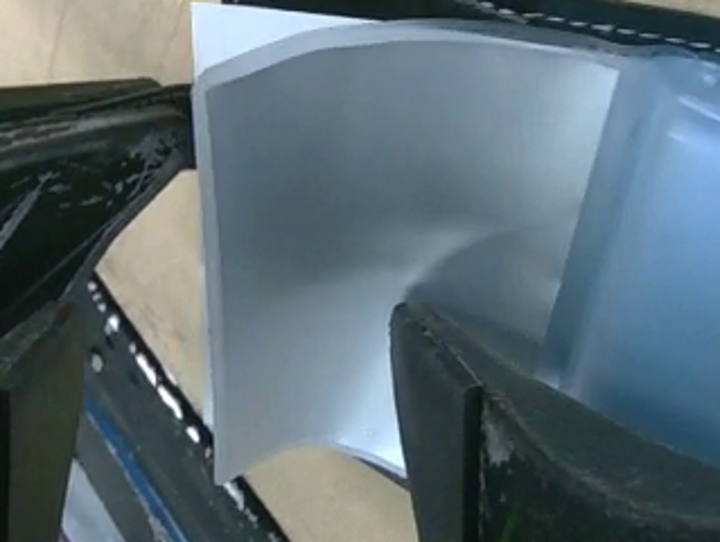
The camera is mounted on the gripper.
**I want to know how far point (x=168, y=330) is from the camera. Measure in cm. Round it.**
28 centimetres

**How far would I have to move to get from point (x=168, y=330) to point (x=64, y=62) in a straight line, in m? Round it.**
0.09 metres

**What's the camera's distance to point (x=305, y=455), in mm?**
239 millimetres

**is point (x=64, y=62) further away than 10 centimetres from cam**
yes

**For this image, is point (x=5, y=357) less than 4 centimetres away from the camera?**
no

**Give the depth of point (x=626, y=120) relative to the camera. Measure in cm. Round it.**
12 centimetres

